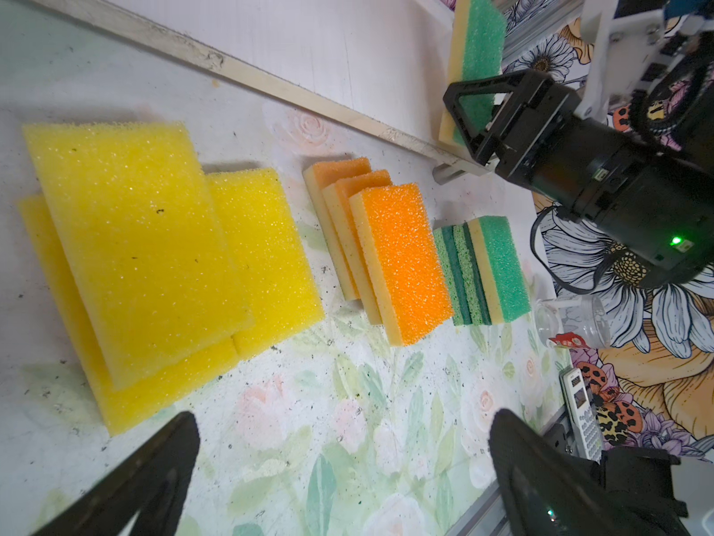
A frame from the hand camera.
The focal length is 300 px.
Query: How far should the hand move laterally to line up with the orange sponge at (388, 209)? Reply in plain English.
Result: Close to 36 mm right.
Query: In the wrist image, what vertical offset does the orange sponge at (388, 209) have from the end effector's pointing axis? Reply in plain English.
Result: Looks like 14 mm up.
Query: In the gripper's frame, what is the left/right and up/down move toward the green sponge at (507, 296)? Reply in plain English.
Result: Move 185 mm right and 100 mm down.
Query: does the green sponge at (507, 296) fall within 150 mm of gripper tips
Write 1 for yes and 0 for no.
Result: 0
